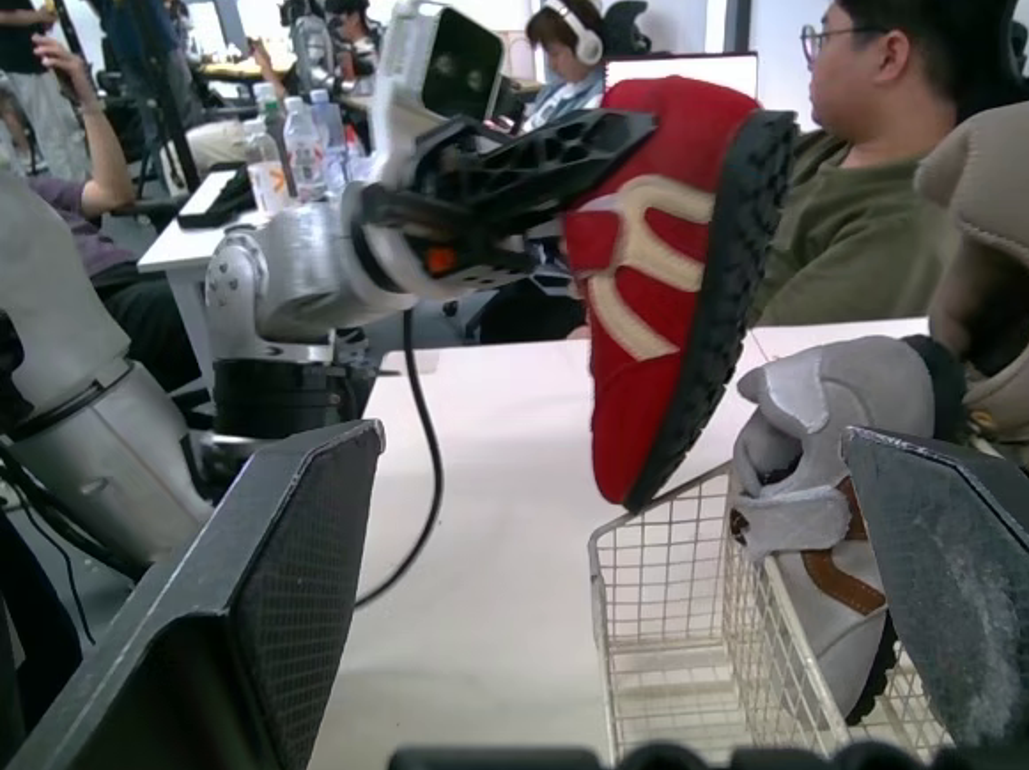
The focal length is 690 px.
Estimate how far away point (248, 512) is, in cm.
6.8
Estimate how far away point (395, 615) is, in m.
0.395
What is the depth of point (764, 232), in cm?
19.8
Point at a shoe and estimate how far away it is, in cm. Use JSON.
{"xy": [666, 243], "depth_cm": 19.7}
